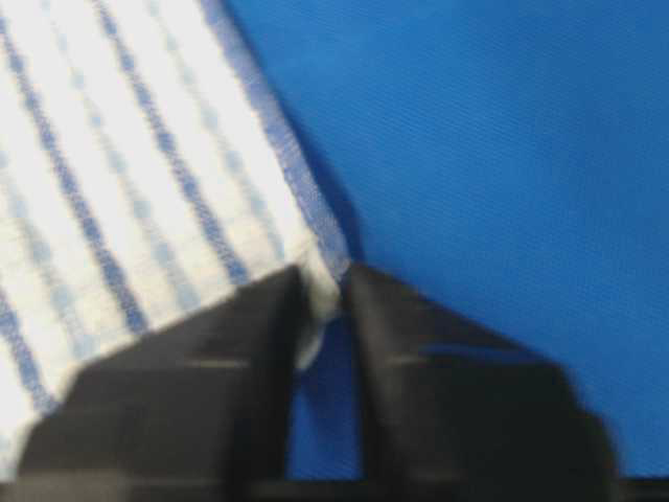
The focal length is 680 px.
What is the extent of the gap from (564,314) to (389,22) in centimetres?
8.9

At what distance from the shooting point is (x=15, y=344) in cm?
17.0

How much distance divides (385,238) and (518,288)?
0.111 feet

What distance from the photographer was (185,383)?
81 millimetres

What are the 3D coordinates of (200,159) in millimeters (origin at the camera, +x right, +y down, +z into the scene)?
(-34, -27, 180)

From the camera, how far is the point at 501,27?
18.1cm

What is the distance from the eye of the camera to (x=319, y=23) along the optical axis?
18.1cm

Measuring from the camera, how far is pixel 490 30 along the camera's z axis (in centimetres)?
18.1

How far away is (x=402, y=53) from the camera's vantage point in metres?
0.179

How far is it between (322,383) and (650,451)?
75 millimetres

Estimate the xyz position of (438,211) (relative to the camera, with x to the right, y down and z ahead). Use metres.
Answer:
(0.027, -0.012, 0.167)

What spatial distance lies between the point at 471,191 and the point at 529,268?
0.077ft

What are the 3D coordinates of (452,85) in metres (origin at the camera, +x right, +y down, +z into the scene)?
(0.032, -0.046, 0.177)

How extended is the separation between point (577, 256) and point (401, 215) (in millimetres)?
44

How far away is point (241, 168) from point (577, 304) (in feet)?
0.298

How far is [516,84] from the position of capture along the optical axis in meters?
0.177

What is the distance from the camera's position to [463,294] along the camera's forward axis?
161 mm

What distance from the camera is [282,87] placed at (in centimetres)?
17.5
